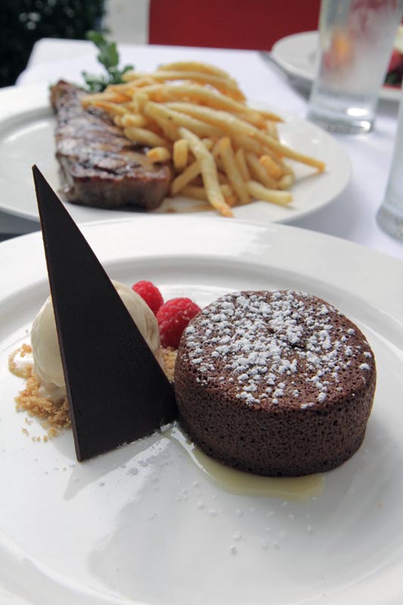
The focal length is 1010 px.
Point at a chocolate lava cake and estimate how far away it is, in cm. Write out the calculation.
Position in the image: (274, 383)
Opposite edges: (179, 351), (368, 414)
Size in the image = √((368 - 179)² + (414 - 351)²) = 199 px
True size ≈ 8.5 cm
Distance from the camera = focal length · true size / size in the image = 1010 · 8.5 / 199 = 43.1 cm
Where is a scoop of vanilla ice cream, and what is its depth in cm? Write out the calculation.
Position in the image: (52, 349)
Opposite edges: (34, 360), (152, 311)
Size in the image = √((152 - 34)² + (360 - 311)²) = 128 px
True size ≈ 5.7 cm
Distance from the camera = focal length · true size / size in the image = 1010 · 5.7 / 128 = 45.0 cm
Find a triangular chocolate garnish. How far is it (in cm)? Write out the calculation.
Position in the image: (98, 342)
Opposite edges: (37, 168), (132, 440)
Size in the image = √((132 - 37)² + (440 - 168)²) = 288 px
True size ≈ 12.3 cm
Distance from the camera = focal length · true size / size in the image = 1010 · 12.3 / 288 = 43.1 cm
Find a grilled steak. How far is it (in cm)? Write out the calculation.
Position in the image: (102, 157)
Opposite edges: (51, 92), (150, 209)
Size in the image = √((150 - 51)² + (209 - 92)²) = 153 px
True size ≈ 9.2 cm
Distance from the camera = focal length · true size / size in the image = 1010 · 9.2 / 153 = 60.7 cm
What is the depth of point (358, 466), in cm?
43.0
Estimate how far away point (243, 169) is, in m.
0.616
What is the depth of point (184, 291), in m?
0.525
